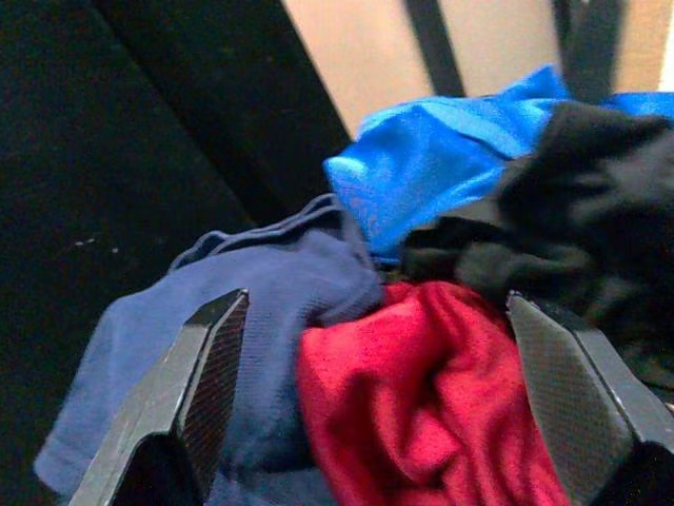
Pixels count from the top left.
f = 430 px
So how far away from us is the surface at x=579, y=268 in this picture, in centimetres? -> 11.7
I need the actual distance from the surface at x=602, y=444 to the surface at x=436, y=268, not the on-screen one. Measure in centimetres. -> 8.1
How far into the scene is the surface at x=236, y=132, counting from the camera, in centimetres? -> 35.5
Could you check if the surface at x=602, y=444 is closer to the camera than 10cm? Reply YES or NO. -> YES.
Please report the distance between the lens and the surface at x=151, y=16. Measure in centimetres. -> 30.5
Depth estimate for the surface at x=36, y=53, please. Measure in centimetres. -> 27.2
